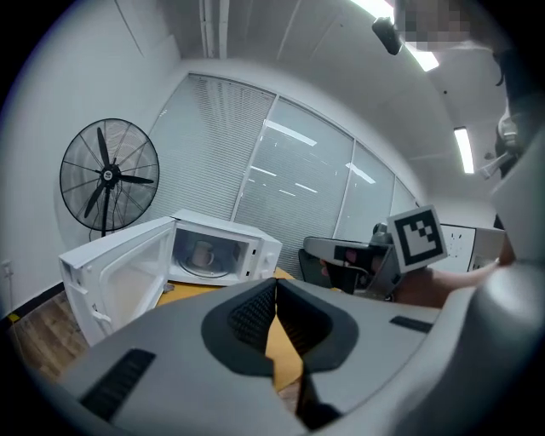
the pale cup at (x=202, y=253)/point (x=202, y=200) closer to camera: The pale cup at (x=202, y=253)
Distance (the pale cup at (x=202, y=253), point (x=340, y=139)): 182.2 centimeters
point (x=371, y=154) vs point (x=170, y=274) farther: Point (x=371, y=154)
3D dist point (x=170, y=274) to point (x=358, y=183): 196.0 centimeters
